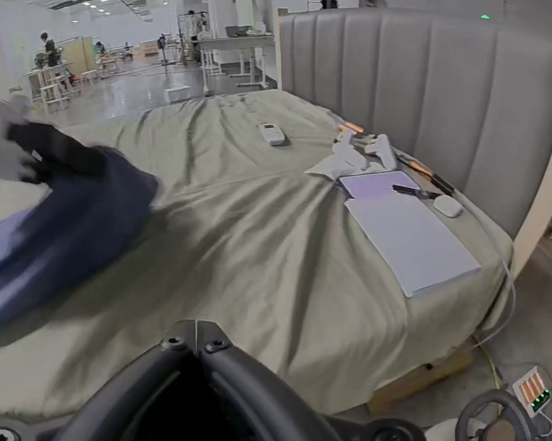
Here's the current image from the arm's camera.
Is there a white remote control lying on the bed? Yes, a white remote control is lying on the bed.
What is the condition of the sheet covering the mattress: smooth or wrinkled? Wrinkled.
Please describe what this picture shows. The picture shows a bed with a rumpled green sheet and a grey padded headboard in a large indoor workspace, with dark blue fabric held by a black gripper at the left and various small items lying near the headboard.
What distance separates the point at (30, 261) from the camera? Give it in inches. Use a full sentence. The point at (30, 261) has a depth from the camera of 10.2in.
